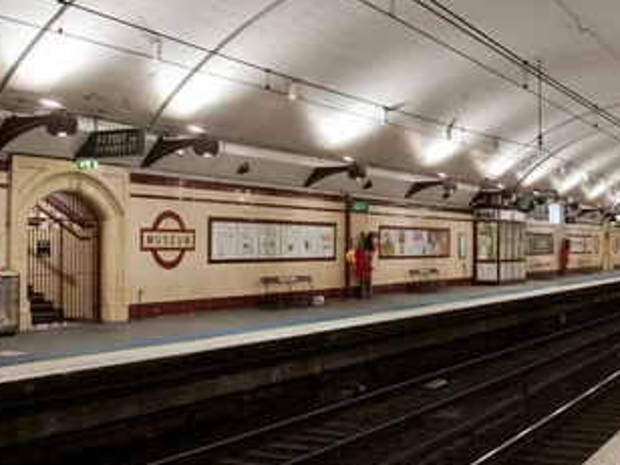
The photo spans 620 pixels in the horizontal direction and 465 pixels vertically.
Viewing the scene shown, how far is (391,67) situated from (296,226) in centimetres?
498

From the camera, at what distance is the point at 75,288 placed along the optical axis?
16.9m

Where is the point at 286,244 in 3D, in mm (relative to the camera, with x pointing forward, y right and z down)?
(20436, -550, 286)

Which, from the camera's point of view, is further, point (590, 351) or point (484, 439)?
point (590, 351)

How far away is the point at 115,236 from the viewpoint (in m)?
16.1

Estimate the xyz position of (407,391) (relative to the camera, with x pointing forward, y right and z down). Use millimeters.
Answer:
(12515, 1488, 2399)

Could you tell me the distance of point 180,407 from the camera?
1093 cm

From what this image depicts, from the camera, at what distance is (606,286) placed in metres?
29.5

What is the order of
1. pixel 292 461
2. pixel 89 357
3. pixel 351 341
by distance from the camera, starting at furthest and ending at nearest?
1. pixel 351 341
2. pixel 89 357
3. pixel 292 461

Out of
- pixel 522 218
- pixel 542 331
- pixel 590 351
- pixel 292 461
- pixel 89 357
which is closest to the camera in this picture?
pixel 292 461

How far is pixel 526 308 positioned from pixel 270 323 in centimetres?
859

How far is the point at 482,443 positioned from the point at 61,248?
1096cm

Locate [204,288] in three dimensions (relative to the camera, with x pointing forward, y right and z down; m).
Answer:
(18.12, -2.26, 1.20)

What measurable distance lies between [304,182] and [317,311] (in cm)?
347

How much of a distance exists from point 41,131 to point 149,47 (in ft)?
7.52

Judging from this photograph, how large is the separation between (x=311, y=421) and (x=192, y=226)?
8243mm

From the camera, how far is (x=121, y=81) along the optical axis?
1471 centimetres

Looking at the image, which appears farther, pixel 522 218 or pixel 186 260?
pixel 522 218

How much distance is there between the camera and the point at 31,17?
12302 millimetres

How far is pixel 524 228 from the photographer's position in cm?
3258

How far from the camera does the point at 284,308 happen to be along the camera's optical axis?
1942 centimetres

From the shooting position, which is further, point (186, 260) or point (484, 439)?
point (186, 260)

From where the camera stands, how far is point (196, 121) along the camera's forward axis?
55.2 feet
